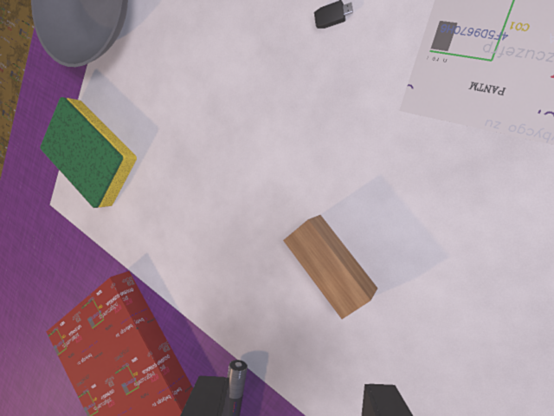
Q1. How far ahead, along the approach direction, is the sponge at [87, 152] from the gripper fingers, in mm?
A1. 279 mm.

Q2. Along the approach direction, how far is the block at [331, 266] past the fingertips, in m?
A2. 0.155 m.

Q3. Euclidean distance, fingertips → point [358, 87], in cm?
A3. 23.7 cm.

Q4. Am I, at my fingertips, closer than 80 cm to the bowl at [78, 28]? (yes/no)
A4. Yes.

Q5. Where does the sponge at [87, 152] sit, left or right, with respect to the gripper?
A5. Left.

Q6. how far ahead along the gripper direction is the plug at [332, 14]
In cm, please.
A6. 19.3 cm.

